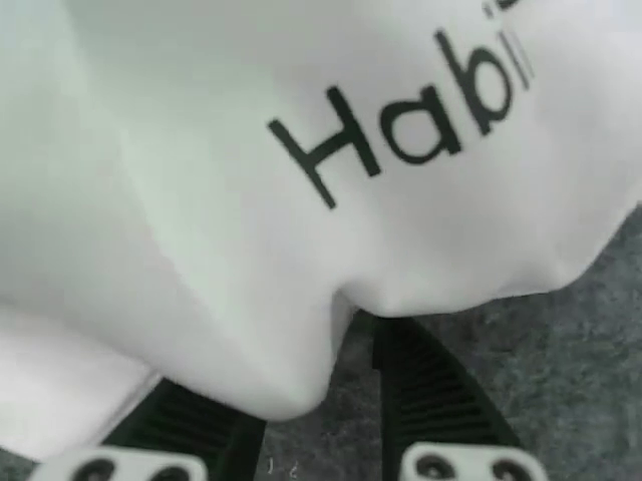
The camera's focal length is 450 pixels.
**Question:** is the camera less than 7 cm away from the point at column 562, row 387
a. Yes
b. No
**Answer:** b

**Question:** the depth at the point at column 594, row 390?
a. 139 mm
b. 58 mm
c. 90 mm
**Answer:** a

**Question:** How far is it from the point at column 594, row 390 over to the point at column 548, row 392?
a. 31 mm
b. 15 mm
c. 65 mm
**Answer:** b

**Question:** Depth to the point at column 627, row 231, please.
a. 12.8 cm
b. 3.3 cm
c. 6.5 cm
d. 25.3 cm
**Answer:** a

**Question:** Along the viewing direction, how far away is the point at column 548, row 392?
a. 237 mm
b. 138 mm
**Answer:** b

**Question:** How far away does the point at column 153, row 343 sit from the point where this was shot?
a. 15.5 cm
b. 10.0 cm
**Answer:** b

